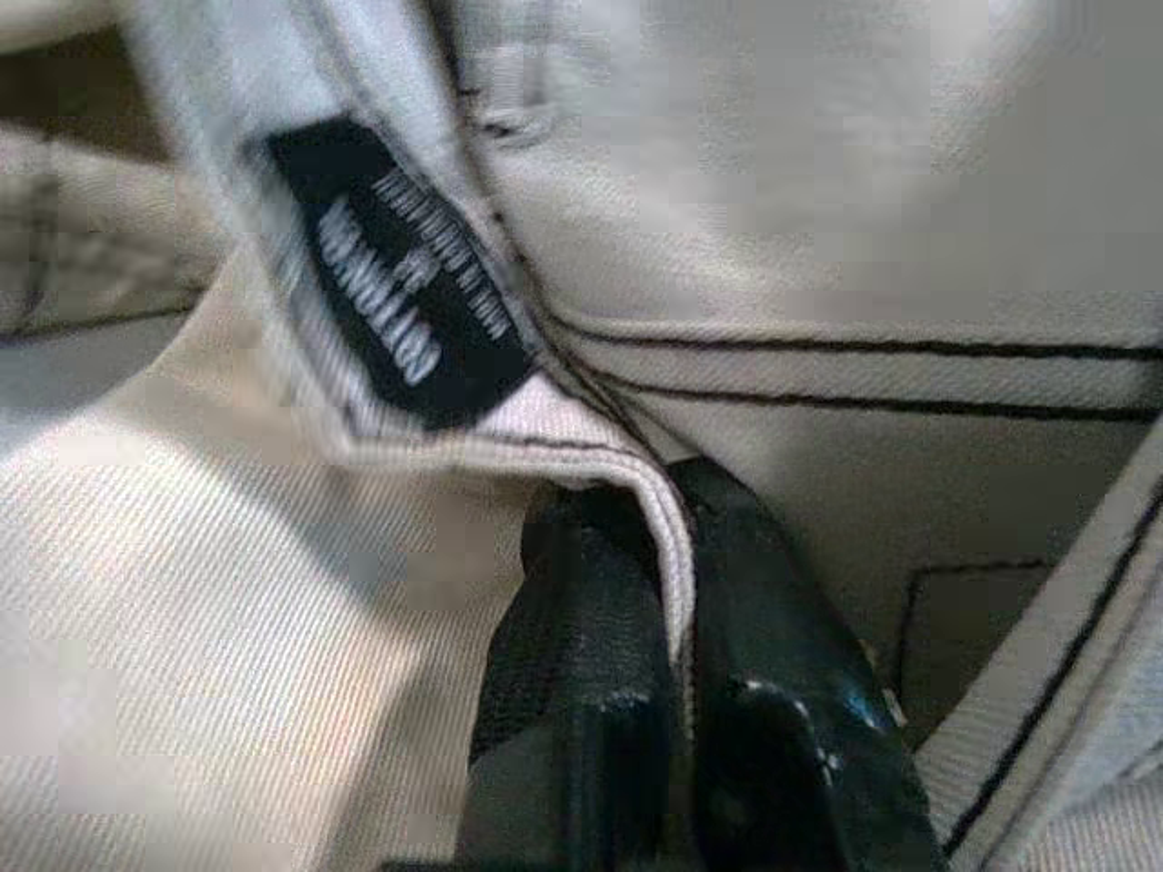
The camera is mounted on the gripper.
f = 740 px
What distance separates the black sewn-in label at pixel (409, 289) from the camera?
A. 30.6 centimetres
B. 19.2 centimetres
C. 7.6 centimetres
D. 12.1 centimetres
C. 7.6 centimetres
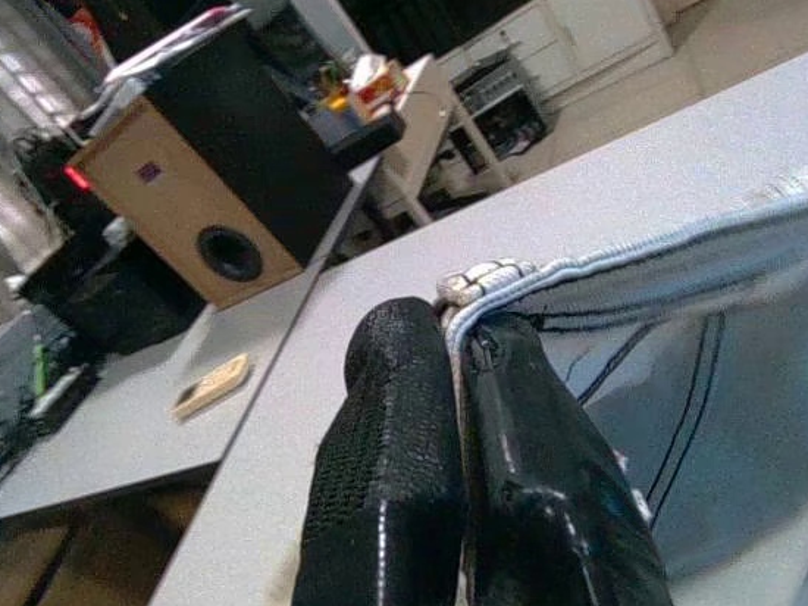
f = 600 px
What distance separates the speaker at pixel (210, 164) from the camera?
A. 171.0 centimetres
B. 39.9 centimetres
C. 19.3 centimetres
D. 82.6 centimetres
D. 82.6 centimetres
